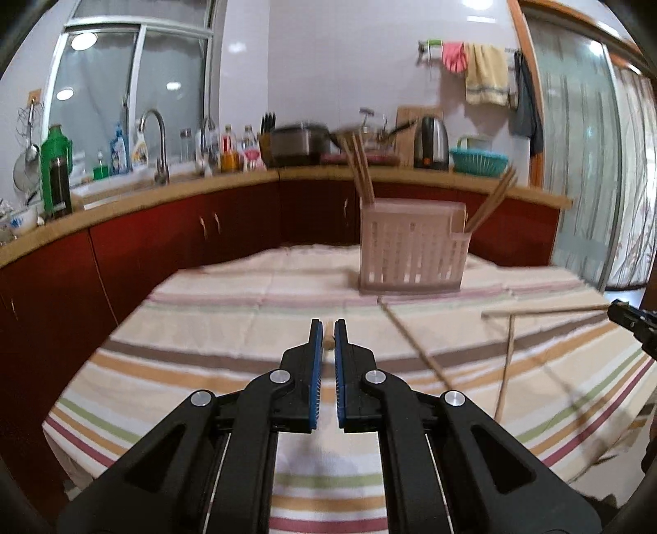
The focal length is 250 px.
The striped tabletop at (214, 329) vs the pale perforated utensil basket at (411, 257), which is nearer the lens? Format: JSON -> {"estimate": "striped tabletop"}
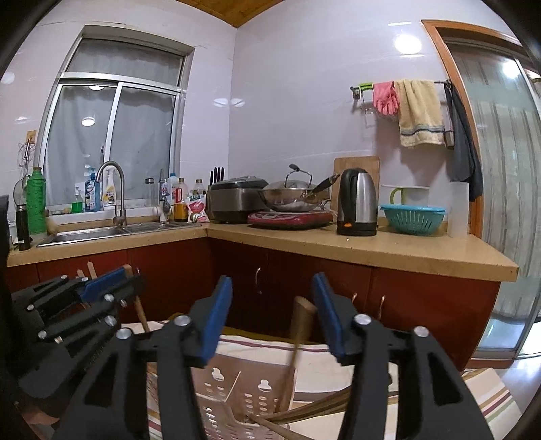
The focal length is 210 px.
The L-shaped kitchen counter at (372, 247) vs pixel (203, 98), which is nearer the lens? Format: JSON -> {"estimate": "L-shaped kitchen counter at (372, 247)"}
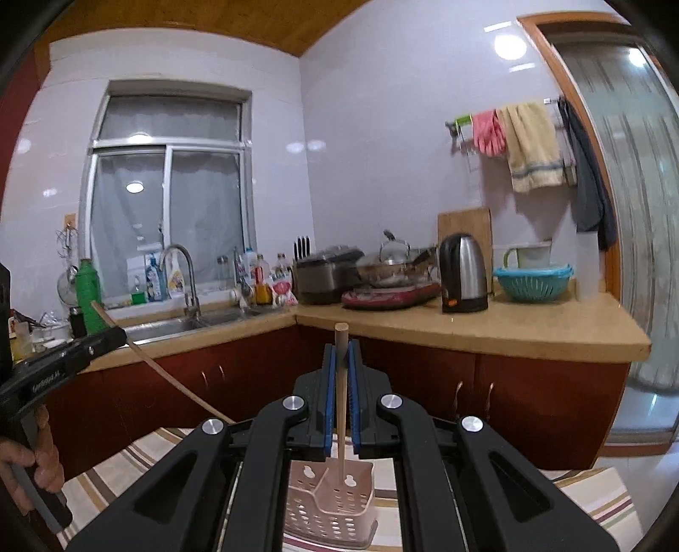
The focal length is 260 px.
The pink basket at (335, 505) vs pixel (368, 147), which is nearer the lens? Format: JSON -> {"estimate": "pink basket at (335, 505)"}
